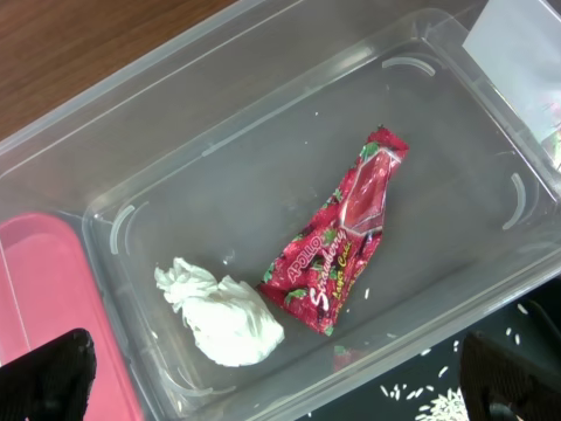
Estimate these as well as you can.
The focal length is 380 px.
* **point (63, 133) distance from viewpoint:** 20.7cm
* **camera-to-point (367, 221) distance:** 24.5cm
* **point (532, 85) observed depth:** 21.7cm
